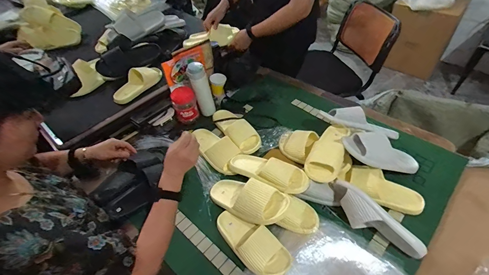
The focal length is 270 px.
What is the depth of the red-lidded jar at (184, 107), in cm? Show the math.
Edge pixels: (180, 86), (190, 123)
Actual size across the line of sight ≈ 15.4 cm
Apparent size = √((190 − 180)² + (123 − 86)²) = 38 px
Distance from the camera = focal length × actual size / apparent size = 270 × 15.4 / 38 = 109.4 cm
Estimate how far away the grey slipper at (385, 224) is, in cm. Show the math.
Edge pixels: (330, 183), (420, 259)
Actual size across the line of sight ≈ 30.9 cm
Apparent size = √((420 − 330)² + (259 − 183)²) = 118 px
Distance from the camera = focal length × actual size / apparent size = 270 × 30.9 / 118 = 70.7 cm
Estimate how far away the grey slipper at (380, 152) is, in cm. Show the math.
Edge pixels: (342, 143), (417, 162)
Actual size across the line of sight ≈ 23.5 cm
Apparent size = √((417 − 342)² + (162 − 143)²) = 77 px
Distance from the camera = focal length × actual size / apparent size = 270 × 23.5 / 77 = 82.4 cm
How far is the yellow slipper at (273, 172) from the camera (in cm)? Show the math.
Edge pixels: (233, 157), (308, 187)
Actual size across the line of sight ≈ 25.4 cm
Apparent size = √((308 − 233)² + (187 − 157)²) = 81 px
Distance from the camera = focal length × actual size / apparent size = 270 × 25.4 / 81 = 84.7 cm
